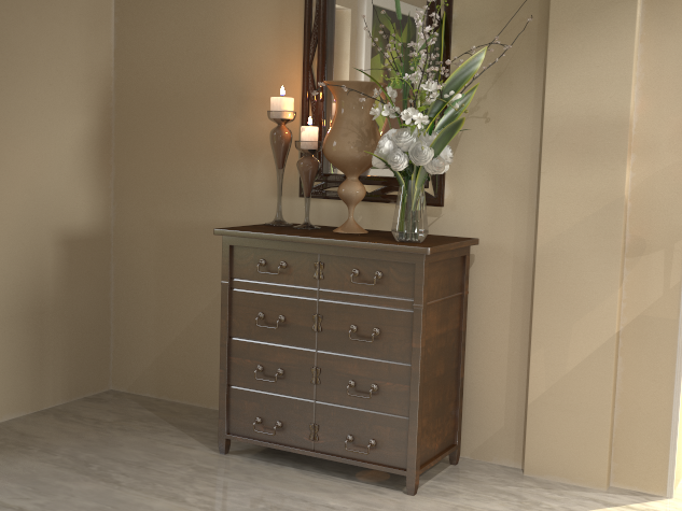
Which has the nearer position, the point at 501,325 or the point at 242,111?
the point at 501,325

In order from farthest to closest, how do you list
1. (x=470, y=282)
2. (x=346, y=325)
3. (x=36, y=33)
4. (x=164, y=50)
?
(x=164, y=50), (x=36, y=33), (x=470, y=282), (x=346, y=325)

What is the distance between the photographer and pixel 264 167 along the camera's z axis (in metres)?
3.78

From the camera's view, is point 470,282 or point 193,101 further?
point 193,101

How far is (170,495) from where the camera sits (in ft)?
9.93

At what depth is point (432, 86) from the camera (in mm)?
3023

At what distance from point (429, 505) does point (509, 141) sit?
1249 mm

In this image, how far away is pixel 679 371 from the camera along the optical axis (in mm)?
3055

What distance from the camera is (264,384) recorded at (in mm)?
3325

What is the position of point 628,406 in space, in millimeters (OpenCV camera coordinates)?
(959, 503, 3147)

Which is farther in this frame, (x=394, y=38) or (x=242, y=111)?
(x=242, y=111)

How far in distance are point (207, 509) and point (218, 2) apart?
200 cm

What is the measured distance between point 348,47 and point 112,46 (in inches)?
45.0

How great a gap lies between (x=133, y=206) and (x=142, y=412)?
88 cm

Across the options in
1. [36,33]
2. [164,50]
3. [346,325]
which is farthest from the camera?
[164,50]

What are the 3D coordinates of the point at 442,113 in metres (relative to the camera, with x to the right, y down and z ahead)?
(0.36, -0.50, 3.35)

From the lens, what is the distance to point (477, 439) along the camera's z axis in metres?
3.42

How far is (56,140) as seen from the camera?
3865mm

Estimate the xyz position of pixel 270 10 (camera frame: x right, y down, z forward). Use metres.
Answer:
(-0.27, -0.95, 3.70)

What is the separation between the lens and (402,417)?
3.07 m

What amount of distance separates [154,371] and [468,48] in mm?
1929

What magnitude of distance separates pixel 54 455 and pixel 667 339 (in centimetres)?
213

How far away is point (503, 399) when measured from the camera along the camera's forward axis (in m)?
3.36
